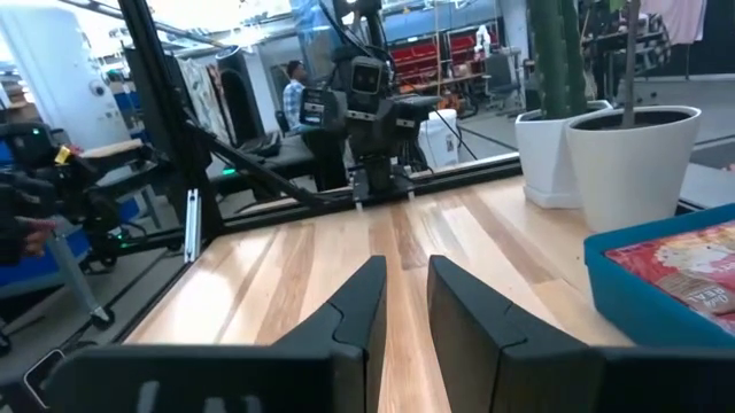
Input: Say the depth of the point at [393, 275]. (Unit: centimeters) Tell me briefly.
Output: The distance between the lens and the point at [393, 275] is 47.5 centimeters.
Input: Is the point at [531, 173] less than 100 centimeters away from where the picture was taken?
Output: yes
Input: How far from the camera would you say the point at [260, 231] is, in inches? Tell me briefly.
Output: From the lens, the point at [260, 231] is about 29.6 inches away.
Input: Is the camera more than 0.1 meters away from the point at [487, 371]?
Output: no
